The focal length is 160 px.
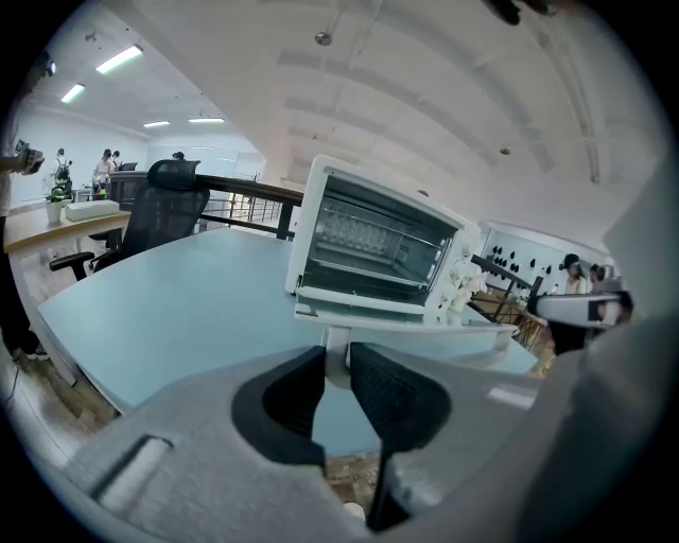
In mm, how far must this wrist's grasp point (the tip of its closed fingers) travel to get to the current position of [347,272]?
218

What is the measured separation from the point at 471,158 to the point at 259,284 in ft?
16.95

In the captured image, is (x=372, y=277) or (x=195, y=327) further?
(x=372, y=277)

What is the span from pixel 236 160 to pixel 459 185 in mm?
6612

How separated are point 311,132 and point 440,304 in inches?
201.89

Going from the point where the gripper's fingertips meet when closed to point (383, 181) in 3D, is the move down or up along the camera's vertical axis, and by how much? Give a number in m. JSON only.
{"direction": "up", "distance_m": 0.201}

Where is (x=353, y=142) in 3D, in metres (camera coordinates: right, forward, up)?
(0.446, 3.889, 3.550)

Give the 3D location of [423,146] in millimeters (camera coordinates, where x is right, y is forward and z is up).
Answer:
(2208, 3265, 3098)

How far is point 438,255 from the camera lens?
367 mm

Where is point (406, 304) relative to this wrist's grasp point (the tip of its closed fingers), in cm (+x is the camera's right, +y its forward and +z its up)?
(15.9, 25.6, -4.0)

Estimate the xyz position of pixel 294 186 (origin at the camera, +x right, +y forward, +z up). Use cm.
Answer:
(-154.5, 519.8, 284.9)

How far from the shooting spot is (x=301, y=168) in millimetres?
4863

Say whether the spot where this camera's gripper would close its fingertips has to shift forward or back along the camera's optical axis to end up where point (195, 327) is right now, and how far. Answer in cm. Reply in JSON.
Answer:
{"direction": "forward", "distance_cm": 6.0}

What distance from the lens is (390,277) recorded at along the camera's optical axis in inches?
13.70

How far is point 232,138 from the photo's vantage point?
9.918 ft

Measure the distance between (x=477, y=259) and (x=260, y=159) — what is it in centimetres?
534.3

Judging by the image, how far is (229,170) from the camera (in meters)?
3.62

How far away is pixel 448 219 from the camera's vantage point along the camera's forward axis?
0.30 metres

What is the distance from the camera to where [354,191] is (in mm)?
288

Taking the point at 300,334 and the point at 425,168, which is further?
the point at 425,168

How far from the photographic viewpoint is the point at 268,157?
3.76 m

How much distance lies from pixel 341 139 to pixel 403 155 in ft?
6.08

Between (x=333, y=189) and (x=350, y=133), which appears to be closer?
(x=333, y=189)

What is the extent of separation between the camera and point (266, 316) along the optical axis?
248mm

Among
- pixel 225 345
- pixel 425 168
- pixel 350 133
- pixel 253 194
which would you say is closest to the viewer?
pixel 225 345

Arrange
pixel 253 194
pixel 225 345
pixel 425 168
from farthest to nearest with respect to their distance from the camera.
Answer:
pixel 425 168 → pixel 253 194 → pixel 225 345

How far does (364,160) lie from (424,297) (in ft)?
17.48
